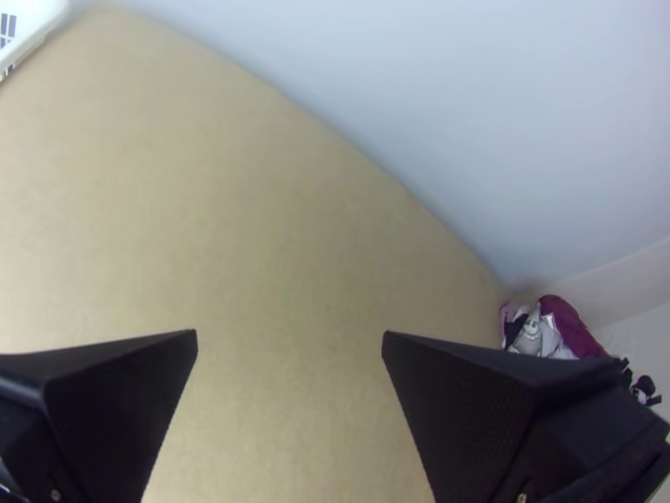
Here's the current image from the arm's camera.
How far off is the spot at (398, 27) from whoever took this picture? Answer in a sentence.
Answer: Its depth is about 0.406m.
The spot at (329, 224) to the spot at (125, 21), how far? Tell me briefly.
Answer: Best guess: 0.381m.
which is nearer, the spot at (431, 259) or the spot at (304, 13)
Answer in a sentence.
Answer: The spot at (304, 13) is nearer.
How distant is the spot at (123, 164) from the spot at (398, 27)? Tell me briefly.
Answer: About 0.436m.
